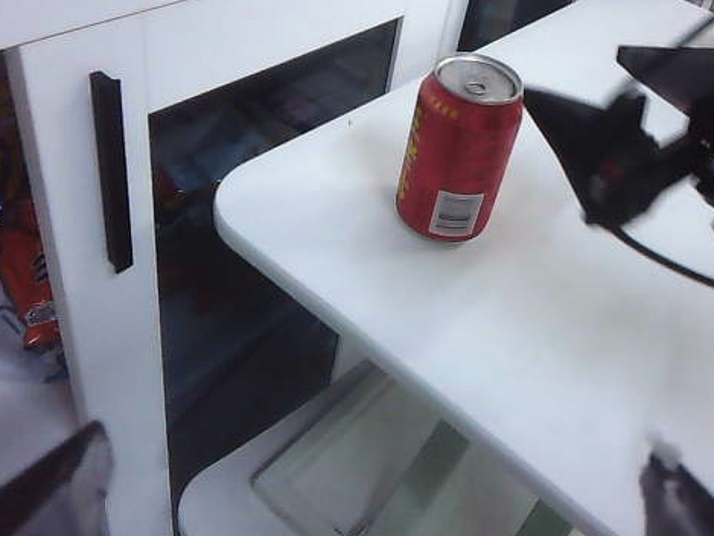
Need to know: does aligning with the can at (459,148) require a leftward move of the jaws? No
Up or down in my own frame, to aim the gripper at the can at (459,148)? You'd move down.
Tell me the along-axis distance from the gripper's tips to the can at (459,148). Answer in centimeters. Estimated 29.5 cm.
